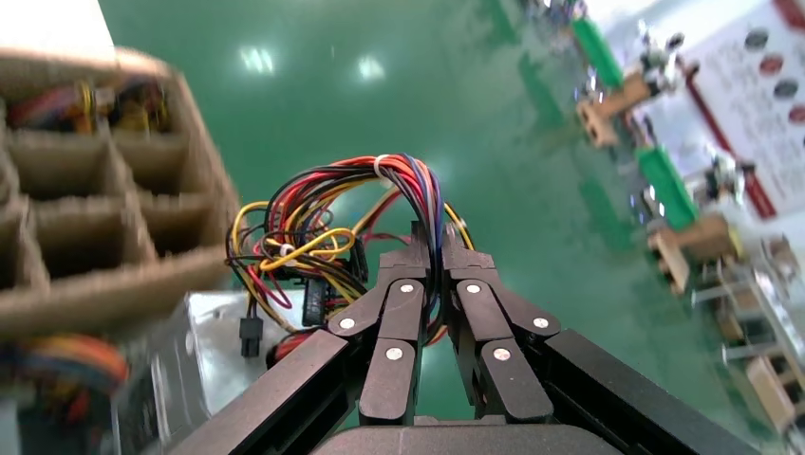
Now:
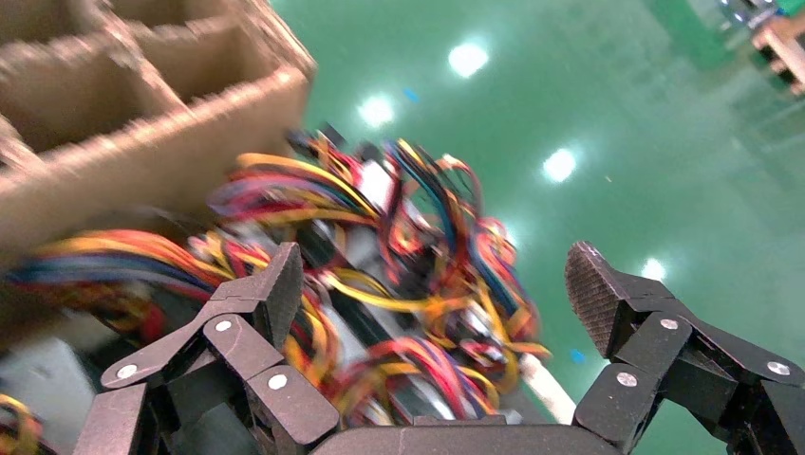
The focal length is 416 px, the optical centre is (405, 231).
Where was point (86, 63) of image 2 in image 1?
[103, 218]
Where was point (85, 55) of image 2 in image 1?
[105, 212]
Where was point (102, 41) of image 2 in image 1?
[119, 203]
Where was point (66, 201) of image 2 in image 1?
[58, 312]
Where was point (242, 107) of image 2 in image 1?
[193, 267]
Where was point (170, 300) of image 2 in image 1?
[99, 391]
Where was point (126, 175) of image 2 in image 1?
[102, 300]
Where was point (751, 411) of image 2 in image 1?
on the gripper
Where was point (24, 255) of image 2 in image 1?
[14, 340]
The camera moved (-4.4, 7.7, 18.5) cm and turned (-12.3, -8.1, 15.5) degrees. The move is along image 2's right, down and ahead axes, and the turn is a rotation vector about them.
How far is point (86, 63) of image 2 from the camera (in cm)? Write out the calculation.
Match in image 1: (103, 218)
Lens distortion: small
Without the rotation = (103, 218) rotated by (12.3, 8.1, -15.5) degrees = (178, 201)
Parallax in y = 201 − 63 = 138 px
Pixels from centre = 201 − 231 = -30 px
Depth = (focal length × move down − pixels from centre × move ahead) ÷ parallax = (416 × 7.7 − (-30) × 18.5) ÷ 138 = (3203.2 − (-555)) ÷ 138 = 3758.2 ÷ 138 = 27.2 cm
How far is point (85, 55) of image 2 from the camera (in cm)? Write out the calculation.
Match in image 1: (105, 212)
Lens distortion: small
Without the rotation = (105, 212) rotated by (12.3, 8.1, -15.5) degrees = (177, 196)
Parallax in y = 196 − 55 = 141 px
Pixels from centre = 196 − 231 = -35 px
Depth = (focal length × move down − pixels from centre × move ahead) ÷ parallax = (416 × 7.7 − (-35) × 18.5) ÷ 141 = (3203.2 − (-647.5)) ÷ 141 = 3850.7 ÷ 141 = 27.3 cm
